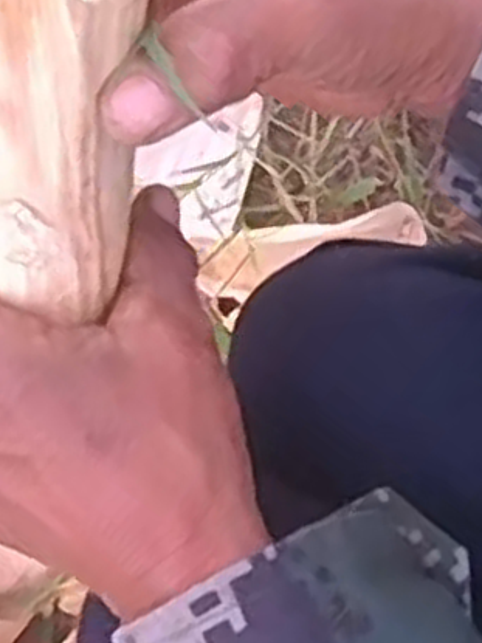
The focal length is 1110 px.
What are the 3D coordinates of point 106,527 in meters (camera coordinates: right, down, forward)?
(-0.039, 0.060, 0.340)

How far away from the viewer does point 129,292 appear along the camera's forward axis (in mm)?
365

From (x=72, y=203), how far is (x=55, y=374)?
5.2cm

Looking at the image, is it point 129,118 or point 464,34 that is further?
point 464,34

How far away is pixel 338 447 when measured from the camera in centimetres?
44.4

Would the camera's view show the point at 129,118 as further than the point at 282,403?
No

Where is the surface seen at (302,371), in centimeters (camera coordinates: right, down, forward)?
(2.6, 2.0, 45.6)

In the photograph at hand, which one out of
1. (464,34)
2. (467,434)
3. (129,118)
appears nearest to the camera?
(129,118)

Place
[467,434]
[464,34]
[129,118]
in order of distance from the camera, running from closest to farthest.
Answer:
1. [129,118]
2. [464,34]
3. [467,434]

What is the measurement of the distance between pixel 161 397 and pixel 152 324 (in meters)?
0.025

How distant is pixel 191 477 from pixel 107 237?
7.7 cm

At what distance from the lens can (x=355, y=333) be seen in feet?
1.497

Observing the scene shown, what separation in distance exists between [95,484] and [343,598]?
8.0 cm

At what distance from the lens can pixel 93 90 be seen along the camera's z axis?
0.285m

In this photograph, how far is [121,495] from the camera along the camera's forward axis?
0.336 metres

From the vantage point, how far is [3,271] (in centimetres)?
33.6

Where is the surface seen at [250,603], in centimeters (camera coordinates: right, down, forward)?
(0.3, 8.1, 33.0)

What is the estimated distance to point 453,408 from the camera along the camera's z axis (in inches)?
17.27

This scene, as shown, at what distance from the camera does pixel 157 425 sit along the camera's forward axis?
1.114 feet

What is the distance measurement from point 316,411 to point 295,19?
201mm

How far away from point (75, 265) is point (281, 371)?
140 millimetres

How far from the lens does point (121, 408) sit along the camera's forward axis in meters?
0.338
